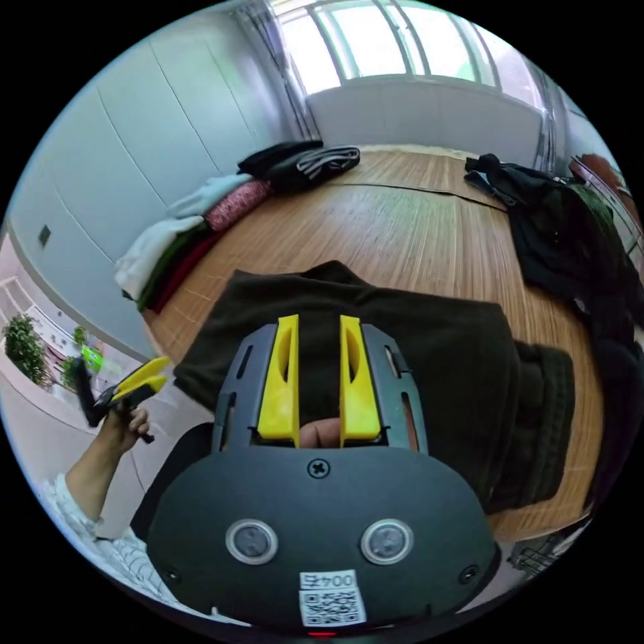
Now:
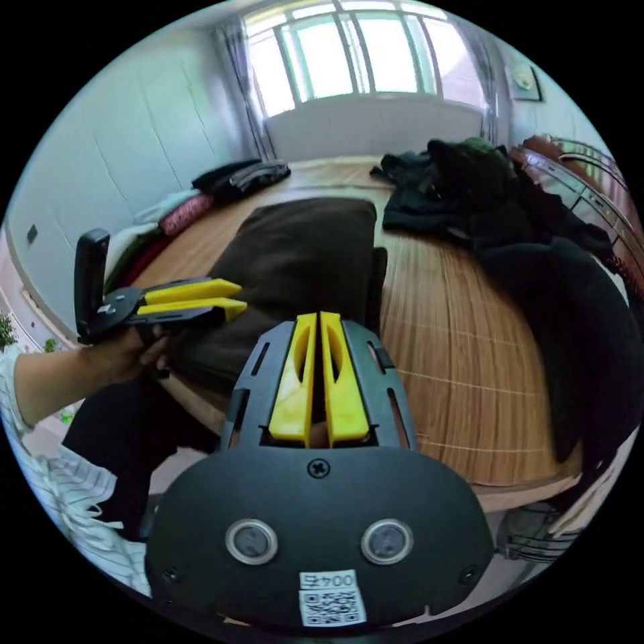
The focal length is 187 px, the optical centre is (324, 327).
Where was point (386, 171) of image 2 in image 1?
[492, 184]
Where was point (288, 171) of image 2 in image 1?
[358, 157]
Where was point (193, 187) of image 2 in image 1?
[240, 171]
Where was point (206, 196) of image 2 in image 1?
[260, 183]
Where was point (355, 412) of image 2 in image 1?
moved
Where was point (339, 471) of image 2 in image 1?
on the gripper
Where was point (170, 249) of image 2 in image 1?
[223, 251]
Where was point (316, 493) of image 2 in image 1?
on the gripper
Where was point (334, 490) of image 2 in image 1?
on the gripper
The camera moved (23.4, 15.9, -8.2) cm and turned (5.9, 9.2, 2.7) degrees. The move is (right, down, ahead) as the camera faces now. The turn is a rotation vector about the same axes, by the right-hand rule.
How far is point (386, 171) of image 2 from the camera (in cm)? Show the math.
Same point in image 1: (492, 184)
Lens distortion: too large to triangulate
Depth by eye ≈ 58.4 cm
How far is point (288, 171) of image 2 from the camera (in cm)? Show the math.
Same point in image 1: (358, 157)
Lens distortion: too large to triangulate
Depth by eye ≈ 90.7 cm
